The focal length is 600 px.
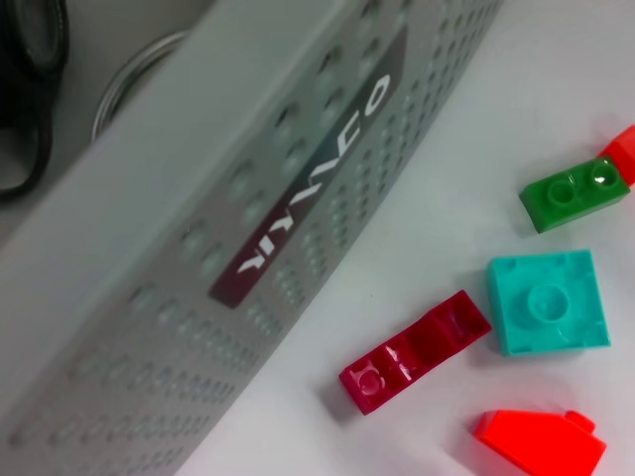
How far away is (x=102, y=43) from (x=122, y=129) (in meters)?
0.20

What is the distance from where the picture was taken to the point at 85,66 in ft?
0.76

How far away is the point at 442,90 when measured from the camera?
0.18m

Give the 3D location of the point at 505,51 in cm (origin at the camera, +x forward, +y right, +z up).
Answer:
(22.9, 7.3, 7.2)

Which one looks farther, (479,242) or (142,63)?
(479,242)

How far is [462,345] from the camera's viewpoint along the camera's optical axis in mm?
190

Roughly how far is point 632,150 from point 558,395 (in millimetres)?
85

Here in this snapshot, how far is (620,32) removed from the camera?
229 millimetres

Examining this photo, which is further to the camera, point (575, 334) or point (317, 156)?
point (575, 334)

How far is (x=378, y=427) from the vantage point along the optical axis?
0.20 metres

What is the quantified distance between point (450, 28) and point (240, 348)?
3.52 inches

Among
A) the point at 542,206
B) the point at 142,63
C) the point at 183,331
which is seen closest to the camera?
the point at 183,331

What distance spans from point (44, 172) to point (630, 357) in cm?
21.0

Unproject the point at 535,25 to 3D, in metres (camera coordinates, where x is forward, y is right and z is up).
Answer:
(0.231, 0.085, 0.082)

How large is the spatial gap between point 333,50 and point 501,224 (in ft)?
0.48

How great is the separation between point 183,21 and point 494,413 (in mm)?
179

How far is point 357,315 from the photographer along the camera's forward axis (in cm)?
20.4

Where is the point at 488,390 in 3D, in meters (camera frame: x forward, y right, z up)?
(0.197, 0.057, -0.048)

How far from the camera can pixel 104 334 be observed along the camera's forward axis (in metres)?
0.07

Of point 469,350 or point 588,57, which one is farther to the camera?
point 588,57

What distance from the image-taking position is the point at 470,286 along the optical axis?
20.6 cm

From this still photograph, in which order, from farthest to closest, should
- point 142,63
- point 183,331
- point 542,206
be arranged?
point 542,206 > point 142,63 > point 183,331

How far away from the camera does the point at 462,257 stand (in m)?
0.21
